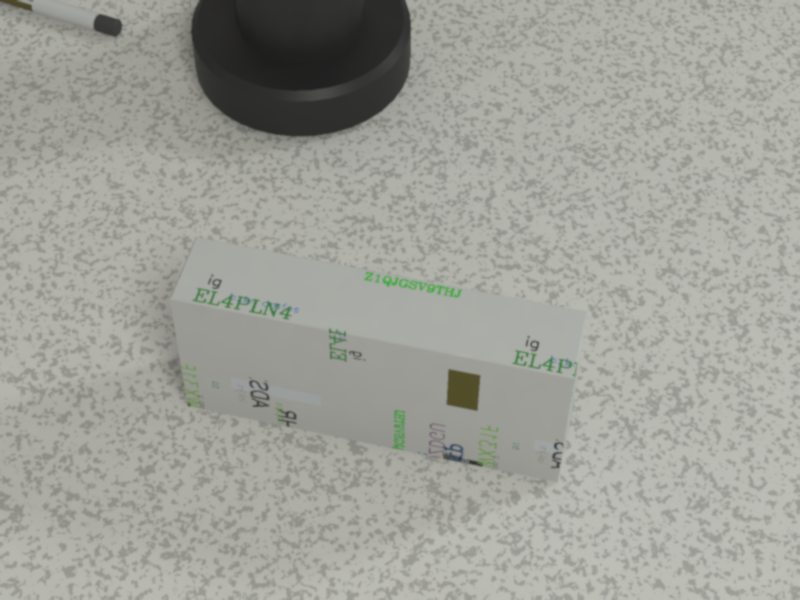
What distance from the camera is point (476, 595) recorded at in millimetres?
721

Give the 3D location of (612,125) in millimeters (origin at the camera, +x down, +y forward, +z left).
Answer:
(-97, 901, -118)

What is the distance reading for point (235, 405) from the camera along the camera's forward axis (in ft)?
2.529

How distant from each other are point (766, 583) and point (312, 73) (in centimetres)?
35.9

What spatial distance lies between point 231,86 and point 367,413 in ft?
0.731

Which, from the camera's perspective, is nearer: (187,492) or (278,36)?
(187,492)

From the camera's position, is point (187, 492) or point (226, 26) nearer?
point (187, 492)

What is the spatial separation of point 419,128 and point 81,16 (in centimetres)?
21.1

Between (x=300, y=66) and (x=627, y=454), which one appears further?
(x=300, y=66)

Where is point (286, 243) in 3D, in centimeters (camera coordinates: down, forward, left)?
(-3.0, 84.6, 5.9)

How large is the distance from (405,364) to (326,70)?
0.749 feet

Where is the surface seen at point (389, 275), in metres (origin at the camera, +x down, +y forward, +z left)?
(-0.011, 0.724, 0.005)

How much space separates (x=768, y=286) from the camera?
83.1 centimetres

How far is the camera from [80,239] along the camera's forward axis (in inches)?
33.34

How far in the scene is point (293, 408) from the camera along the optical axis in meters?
0.761

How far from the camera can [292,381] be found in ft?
2.439

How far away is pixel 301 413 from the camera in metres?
0.763

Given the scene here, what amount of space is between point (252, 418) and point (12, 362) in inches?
4.91

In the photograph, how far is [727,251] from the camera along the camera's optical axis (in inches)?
33.28

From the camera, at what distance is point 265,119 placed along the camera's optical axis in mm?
882

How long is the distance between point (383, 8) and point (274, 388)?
0.262 m
